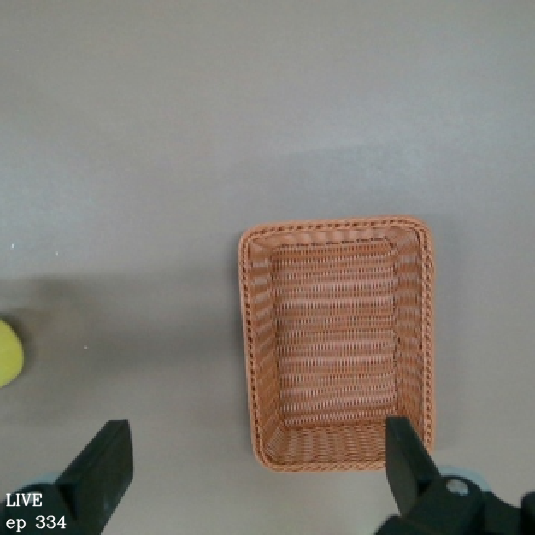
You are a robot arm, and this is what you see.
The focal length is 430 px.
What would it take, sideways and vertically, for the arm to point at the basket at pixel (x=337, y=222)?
Relative to where the gripper currently aims, the basket at pixel (x=337, y=222) lies 7.8 centimetres to the right and 7.4 centimetres up.
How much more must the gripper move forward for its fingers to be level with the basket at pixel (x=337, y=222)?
The approach-axis offset between the TCP and the basket at pixel (x=337, y=222) is 40.6 centimetres.
